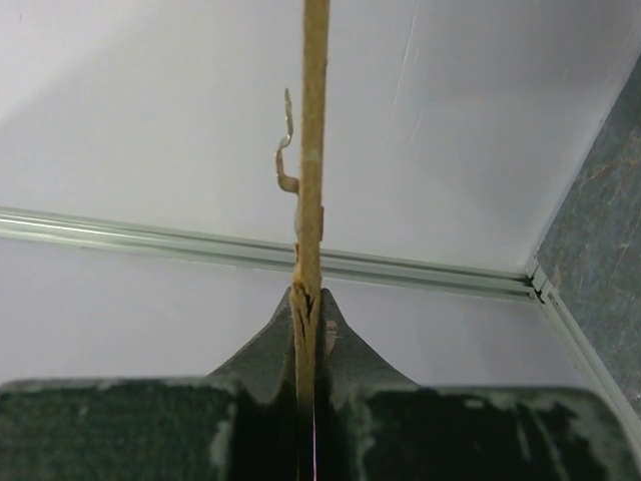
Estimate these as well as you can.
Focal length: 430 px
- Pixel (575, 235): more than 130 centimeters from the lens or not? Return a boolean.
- false
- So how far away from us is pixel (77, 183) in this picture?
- roughly 58.6 centimeters
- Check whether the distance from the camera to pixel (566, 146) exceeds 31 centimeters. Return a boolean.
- true
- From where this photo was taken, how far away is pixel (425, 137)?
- roughly 54.0 centimeters
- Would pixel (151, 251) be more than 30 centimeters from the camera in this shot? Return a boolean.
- true
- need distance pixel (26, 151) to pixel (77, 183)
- roughly 7.1 centimeters
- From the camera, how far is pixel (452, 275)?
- roughly 64.2 centimeters
